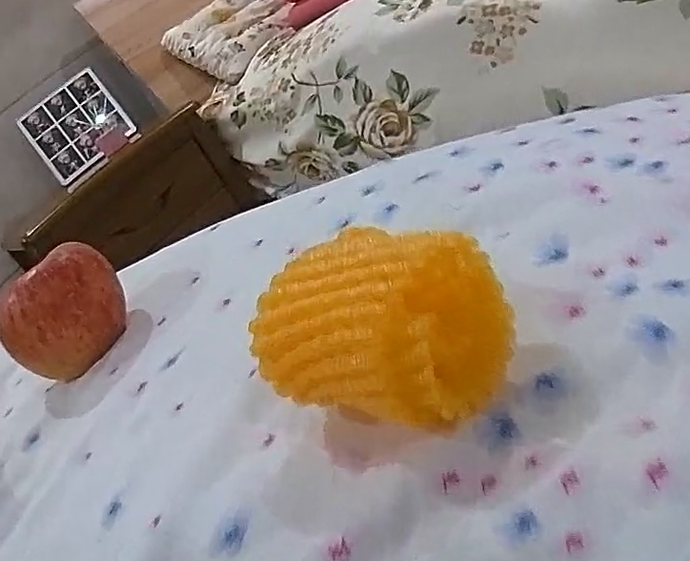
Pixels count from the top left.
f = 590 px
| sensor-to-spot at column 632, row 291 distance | 18.3cm. |
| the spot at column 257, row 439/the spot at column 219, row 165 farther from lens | The spot at column 219, row 165. |
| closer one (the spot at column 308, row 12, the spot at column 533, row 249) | The spot at column 533, row 249. |
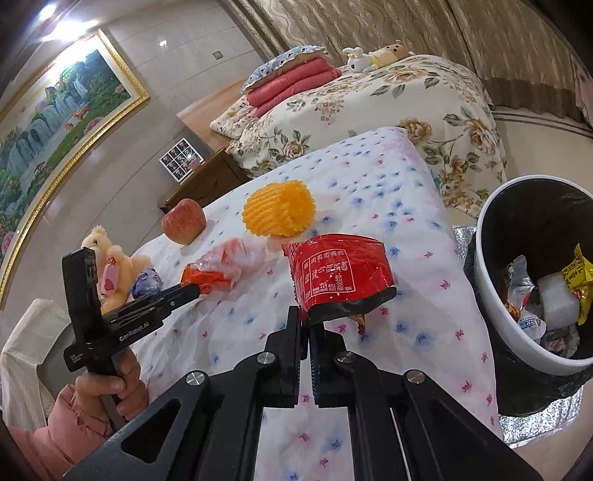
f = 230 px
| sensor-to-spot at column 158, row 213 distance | 140.7cm. |
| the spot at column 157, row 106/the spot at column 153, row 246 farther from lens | The spot at column 157, row 106. |
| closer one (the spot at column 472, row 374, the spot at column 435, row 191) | The spot at column 472, row 374. |
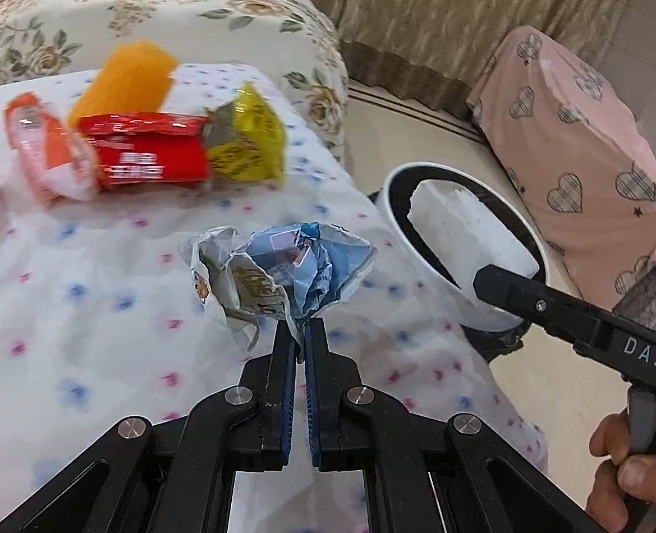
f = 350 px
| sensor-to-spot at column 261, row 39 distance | 71.5cm. |
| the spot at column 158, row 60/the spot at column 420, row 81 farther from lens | The spot at column 420, row 81. |
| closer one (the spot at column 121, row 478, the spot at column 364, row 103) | The spot at column 121, row 478. |
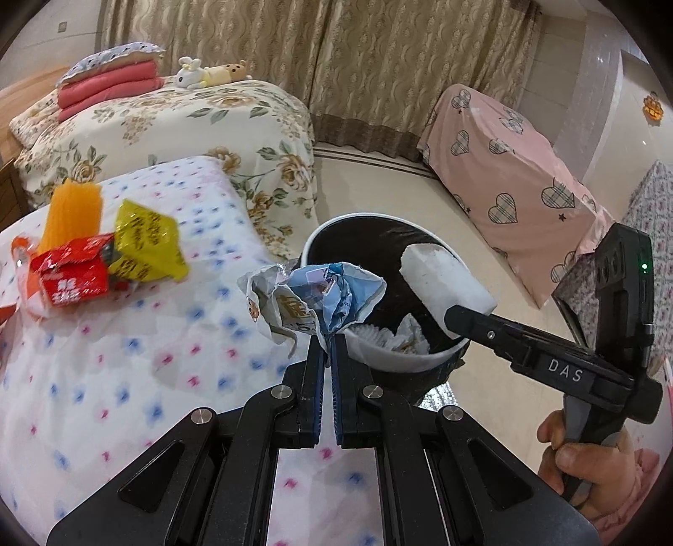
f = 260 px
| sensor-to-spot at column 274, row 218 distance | 86.6cm. |
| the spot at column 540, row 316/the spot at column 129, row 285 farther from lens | The spot at column 540, row 316. |
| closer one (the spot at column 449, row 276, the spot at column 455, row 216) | The spot at column 449, row 276. |
